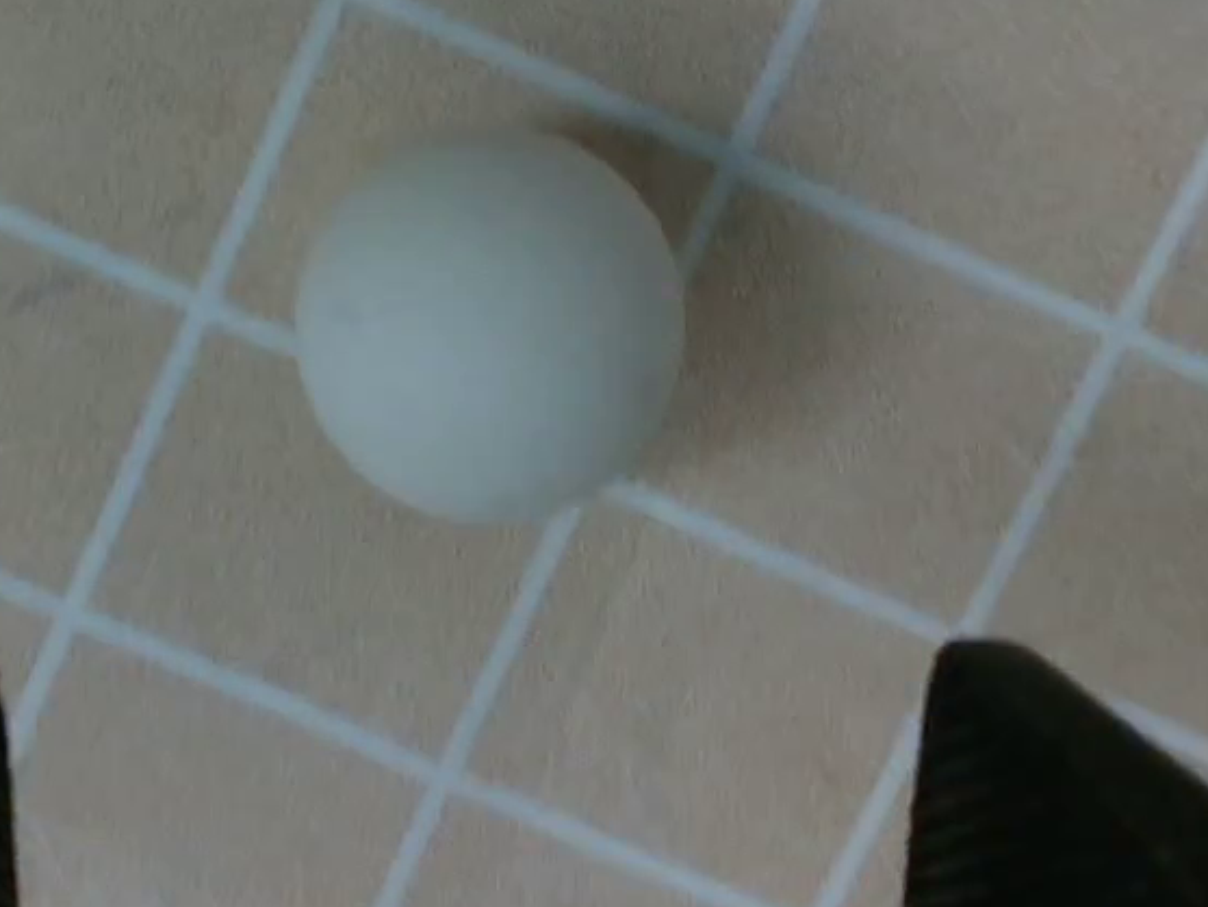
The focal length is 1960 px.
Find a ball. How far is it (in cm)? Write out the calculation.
Position in the image: (489, 315)
Edge pixels: (296, 327), (682, 327)
Size in pixels = 682 - 296 = 386 px
True size: about 3.8 cm
Depth = focal length * true size / size in pixels = 1960 * 3.8 / 386 = 19.3 cm
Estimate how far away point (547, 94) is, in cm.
21.8
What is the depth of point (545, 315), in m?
0.185
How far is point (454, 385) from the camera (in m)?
0.185
